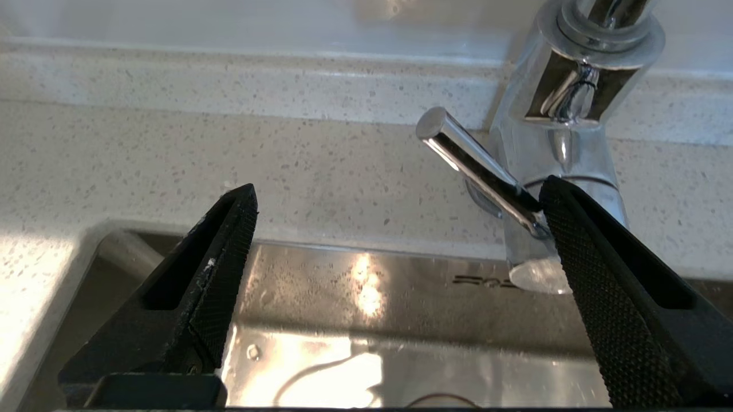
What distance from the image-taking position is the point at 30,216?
236 millimetres

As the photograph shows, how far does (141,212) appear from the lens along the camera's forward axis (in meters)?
0.24

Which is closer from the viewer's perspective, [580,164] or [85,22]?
[580,164]

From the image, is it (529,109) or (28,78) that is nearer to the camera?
(529,109)

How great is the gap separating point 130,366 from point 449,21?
0.22m

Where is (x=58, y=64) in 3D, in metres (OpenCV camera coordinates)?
(-0.208, -0.100, 0.249)

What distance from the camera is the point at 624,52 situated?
0.13 m

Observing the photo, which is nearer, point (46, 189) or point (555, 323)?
point (46, 189)

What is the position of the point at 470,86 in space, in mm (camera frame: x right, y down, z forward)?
(65, -79, 233)

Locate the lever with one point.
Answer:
[475, 163]

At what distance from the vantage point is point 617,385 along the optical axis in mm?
80

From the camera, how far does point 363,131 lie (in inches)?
10.40

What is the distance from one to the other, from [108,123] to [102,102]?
0.059ft

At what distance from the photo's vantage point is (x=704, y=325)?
0.07m

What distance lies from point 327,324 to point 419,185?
0.648 feet

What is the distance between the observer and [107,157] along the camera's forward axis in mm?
257

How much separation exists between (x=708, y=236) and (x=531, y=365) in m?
0.22

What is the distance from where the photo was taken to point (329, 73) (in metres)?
0.24
